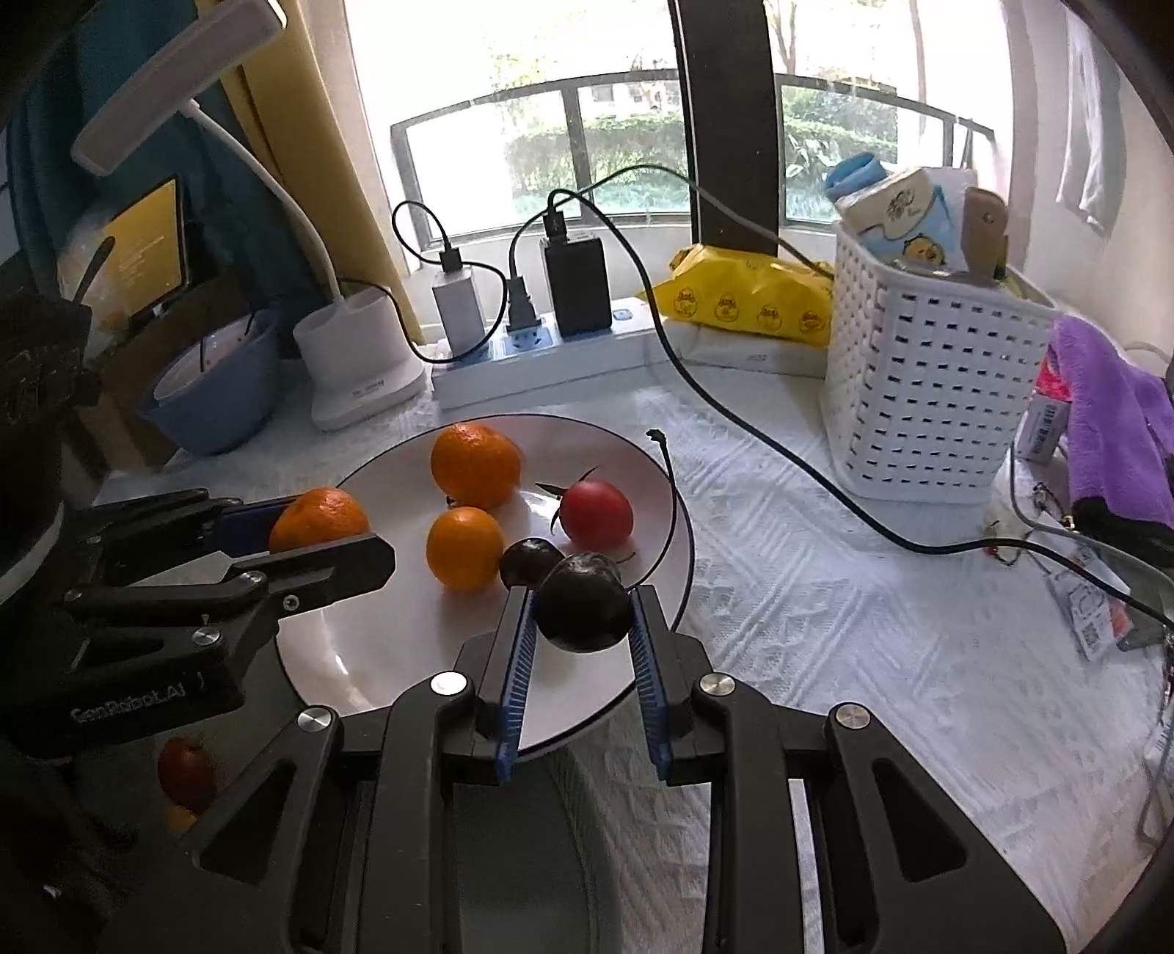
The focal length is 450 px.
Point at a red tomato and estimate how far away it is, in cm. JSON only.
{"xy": [596, 514], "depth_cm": 17.8}
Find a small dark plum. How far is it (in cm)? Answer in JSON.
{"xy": [530, 560], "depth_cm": 16.0}
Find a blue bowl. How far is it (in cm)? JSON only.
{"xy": [213, 389], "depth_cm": 26.0}
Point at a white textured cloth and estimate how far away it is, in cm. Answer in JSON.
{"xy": [808, 588], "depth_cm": 16.5}
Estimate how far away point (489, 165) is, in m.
1.499
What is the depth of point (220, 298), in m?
0.364
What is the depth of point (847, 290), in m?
0.176
